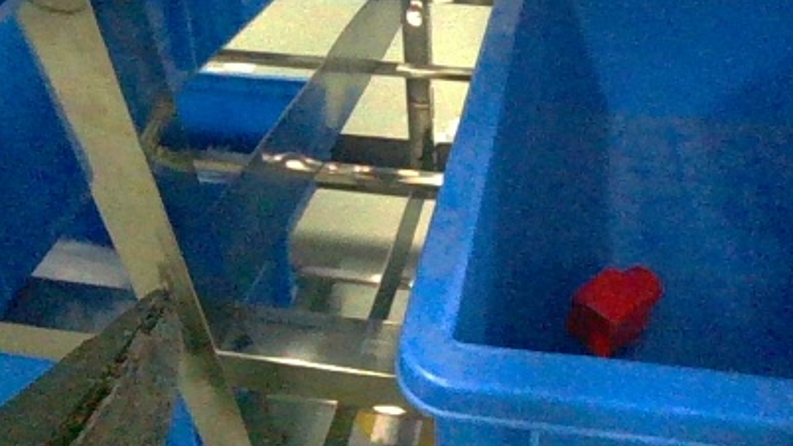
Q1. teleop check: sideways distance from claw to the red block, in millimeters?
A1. right: 90

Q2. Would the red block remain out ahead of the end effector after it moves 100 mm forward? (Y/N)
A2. Y.

